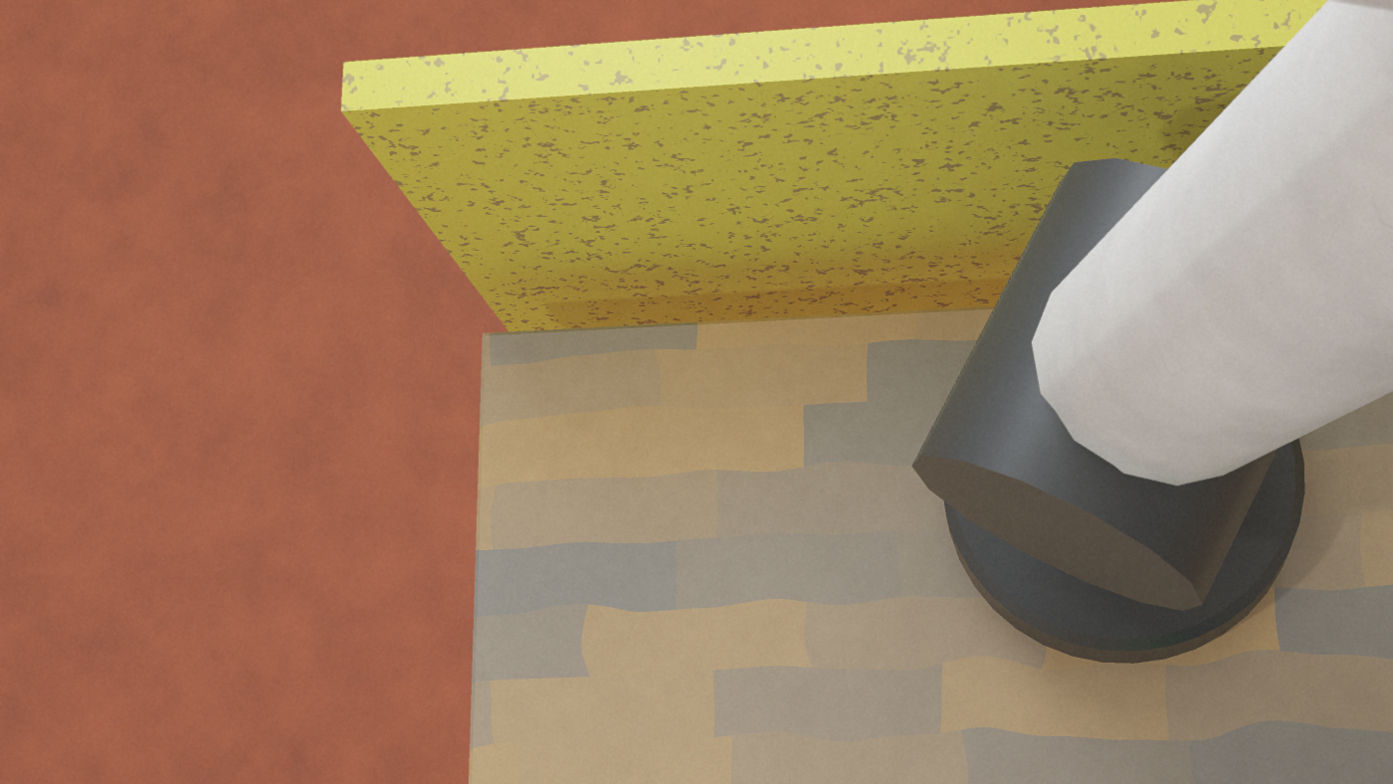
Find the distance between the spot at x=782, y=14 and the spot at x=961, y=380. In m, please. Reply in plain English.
The distance is about 1.102 m.
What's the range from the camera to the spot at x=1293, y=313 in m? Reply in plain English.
Maybe 0.501 m.
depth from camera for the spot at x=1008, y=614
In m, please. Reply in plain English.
The camera is 0.868 m from the spot at x=1008, y=614.
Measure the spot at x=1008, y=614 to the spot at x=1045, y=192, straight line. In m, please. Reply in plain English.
It's about 0.172 m.
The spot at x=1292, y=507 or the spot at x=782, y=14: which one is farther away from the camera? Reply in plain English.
The spot at x=782, y=14 is the more distant one.
